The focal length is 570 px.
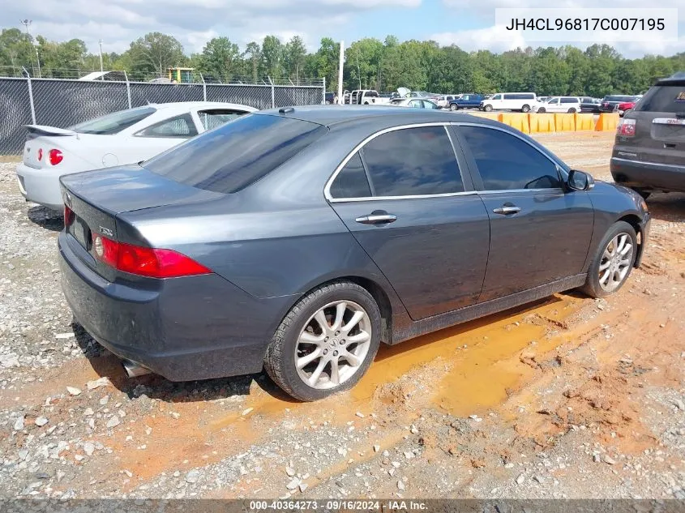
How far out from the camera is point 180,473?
9.18 feet

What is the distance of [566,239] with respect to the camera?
4480 mm

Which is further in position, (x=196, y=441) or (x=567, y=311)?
(x=567, y=311)

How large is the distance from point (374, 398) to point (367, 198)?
4.02ft

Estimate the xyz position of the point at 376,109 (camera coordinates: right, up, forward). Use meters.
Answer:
(0.24, 1.03, 4.02)

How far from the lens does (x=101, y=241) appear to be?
300cm

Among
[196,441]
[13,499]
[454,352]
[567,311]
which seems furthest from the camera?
[567,311]

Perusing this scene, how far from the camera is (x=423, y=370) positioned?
3.89 meters

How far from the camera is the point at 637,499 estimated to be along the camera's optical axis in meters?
2.73

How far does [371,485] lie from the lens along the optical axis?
9.12ft

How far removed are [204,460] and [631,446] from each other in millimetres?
2266

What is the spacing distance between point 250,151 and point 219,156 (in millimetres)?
238

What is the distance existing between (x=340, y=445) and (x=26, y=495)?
4.91 feet

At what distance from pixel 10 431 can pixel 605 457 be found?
316 cm

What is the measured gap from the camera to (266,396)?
349 cm

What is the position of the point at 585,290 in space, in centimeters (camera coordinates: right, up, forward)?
(217, -30, 512)

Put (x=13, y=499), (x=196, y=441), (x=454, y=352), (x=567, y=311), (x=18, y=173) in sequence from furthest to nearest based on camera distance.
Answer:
1. (x=18, y=173)
2. (x=567, y=311)
3. (x=454, y=352)
4. (x=196, y=441)
5. (x=13, y=499)

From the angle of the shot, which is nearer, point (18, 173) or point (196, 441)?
point (196, 441)

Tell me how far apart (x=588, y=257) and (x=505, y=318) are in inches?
33.8

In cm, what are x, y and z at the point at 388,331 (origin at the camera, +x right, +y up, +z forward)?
(30, -48, 368)

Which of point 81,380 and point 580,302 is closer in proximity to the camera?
point 81,380

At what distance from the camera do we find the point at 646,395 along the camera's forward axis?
3637mm

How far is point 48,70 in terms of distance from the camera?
17.1 meters
